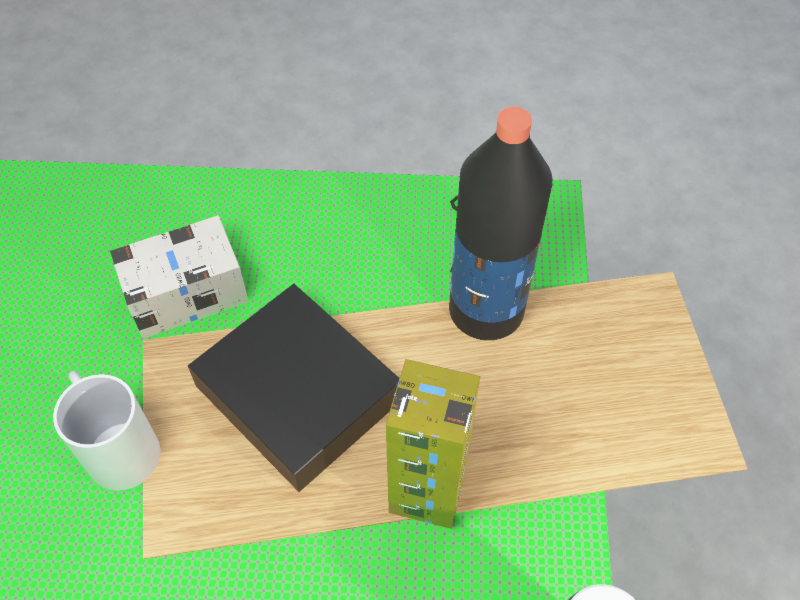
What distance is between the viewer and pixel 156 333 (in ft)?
3.42

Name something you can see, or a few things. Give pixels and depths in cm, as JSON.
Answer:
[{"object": "box", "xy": [429, 441], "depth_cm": 75.5}]

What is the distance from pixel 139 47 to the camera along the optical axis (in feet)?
7.78

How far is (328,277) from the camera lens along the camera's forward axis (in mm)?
1087

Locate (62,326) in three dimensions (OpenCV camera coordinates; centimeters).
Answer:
(-38.9, 3.1, 105.1)

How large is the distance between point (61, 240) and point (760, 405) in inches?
53.55

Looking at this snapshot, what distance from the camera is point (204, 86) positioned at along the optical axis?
229.6cm

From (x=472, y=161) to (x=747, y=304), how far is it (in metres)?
1.29

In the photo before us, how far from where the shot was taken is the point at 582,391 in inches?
39.48

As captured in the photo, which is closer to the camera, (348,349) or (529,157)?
(529,157)

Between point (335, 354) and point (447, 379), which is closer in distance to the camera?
point (447, 379)

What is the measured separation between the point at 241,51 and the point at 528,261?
1.65 meters

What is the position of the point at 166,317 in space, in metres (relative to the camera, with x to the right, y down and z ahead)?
(-0.263, 0.020, 1.027)

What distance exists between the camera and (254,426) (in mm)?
927

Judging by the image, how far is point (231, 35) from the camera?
94.37 inches

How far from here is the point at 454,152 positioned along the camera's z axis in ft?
7.14

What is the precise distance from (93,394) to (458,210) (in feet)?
1.34

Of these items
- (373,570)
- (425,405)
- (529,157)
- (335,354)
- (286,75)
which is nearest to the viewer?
(425,405)
